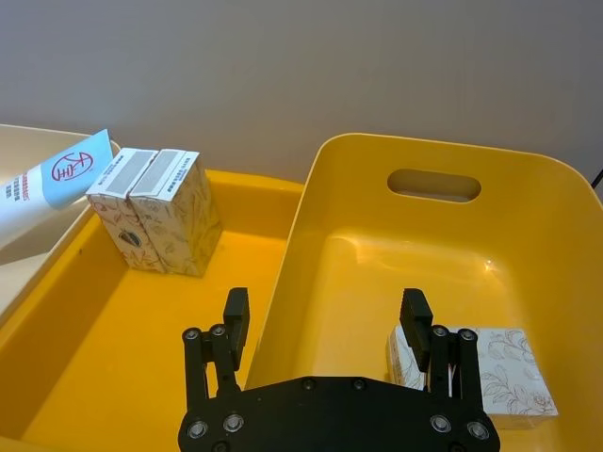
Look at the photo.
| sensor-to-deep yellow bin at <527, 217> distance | 319 millimeters. |
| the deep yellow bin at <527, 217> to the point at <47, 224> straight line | 463 millimeters. |
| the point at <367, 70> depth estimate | 275 millimeters. |
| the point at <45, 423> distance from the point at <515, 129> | 411 millimeters. |
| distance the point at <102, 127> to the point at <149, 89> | 84 millimeters. |
